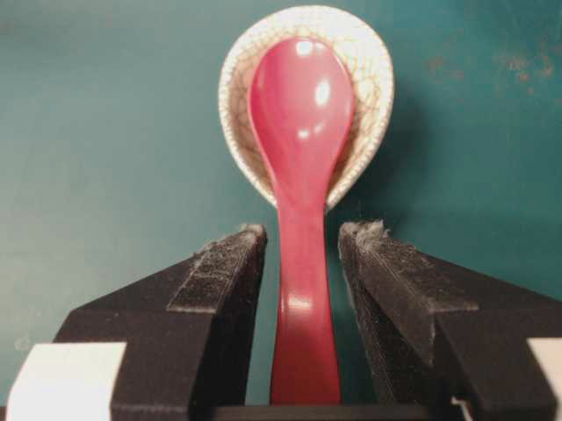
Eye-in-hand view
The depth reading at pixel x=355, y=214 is 21 cm.
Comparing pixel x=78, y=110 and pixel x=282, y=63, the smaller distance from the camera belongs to pixel x=282, y=63.
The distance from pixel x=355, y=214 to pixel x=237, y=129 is 5 cm.
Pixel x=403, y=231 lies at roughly 20 cm from the camera.
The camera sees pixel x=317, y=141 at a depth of 20 cm.
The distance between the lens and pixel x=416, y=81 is 23 cm.
